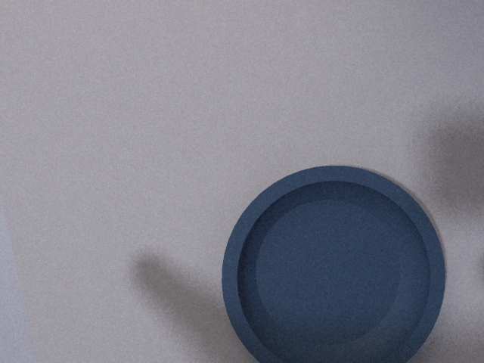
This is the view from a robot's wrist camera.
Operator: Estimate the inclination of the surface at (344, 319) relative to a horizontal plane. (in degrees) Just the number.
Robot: 0
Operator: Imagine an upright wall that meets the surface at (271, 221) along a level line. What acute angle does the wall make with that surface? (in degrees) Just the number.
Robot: 53
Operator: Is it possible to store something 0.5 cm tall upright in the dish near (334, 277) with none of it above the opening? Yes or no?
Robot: yes
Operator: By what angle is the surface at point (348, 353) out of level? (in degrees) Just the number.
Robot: 42
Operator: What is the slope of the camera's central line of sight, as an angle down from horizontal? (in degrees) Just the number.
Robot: 88
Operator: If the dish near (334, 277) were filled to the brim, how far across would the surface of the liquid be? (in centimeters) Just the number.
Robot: 6.3
